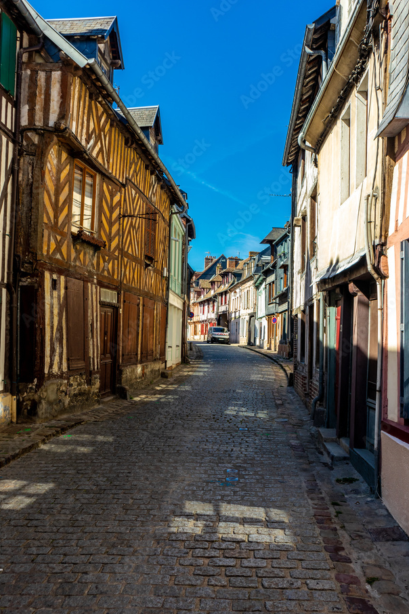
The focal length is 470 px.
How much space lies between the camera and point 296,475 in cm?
533

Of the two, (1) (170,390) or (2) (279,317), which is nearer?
(1) (170,390)

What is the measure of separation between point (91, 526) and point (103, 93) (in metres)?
8.38

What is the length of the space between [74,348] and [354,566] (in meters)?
6.54

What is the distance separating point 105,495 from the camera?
14.8 ft

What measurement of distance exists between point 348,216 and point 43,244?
4670 millimetres

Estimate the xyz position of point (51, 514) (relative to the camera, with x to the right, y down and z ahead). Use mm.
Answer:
(-1324, 1800, 4050)

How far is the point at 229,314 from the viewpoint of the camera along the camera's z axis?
160ft

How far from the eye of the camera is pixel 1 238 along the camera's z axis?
23.1ft

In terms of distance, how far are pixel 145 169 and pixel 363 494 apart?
10982 millimetres

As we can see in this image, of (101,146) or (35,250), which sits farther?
(101,146)

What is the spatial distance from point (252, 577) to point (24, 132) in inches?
280

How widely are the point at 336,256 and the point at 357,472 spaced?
3061mm

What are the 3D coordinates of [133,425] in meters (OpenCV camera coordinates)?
(-1.21, 2.00, 7.94)

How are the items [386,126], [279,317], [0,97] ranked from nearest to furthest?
[386,126] → [0,97] → [279,317]

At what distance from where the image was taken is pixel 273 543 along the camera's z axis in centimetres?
357

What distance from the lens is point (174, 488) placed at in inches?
186

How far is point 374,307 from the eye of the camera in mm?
5385

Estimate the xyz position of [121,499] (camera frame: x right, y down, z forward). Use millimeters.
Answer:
(-785, 1818, 4423)

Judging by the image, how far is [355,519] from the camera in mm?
4059

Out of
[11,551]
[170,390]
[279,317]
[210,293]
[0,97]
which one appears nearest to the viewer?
[11,551]

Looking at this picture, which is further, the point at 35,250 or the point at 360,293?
the point at 35,250

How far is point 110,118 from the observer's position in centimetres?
1032
